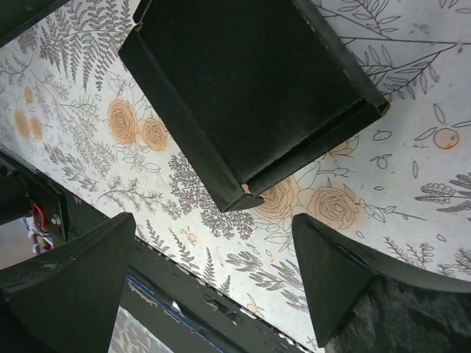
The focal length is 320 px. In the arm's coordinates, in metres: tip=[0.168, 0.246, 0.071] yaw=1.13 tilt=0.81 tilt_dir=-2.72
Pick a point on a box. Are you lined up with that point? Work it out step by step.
Box: pixel (260, 91)
Where the gripper would land, going straight down: (257, 192)
Offset right in the image: about 0.001 m
Offset up in the image: about 0.055 m
Image right, in the arm's axes = (cos(yaw), sin(yaw)) = (cos(1.13), sin(1.13)) = (0.427, 0.904)
Image up, in the arm's axes = (-sin(yaw), cos(yaw)) = (-0.904, 0.427)
Move = offset right * image right + offset up * image up = 0.001 * (0.427, 0.904) + 0.055 * (-0.904, 0.427) = (-0.049, 0.024) m
Target = tip + move = (0.168, 0.246) + (-0.049, 0.024) = (0.119, 0.270) m
Distance to move = sqrt((-0.049)^2 + 0.024^2) = 0.055 m
Lined up (within 0.02 m)? 0.055 >= 0.02, so no
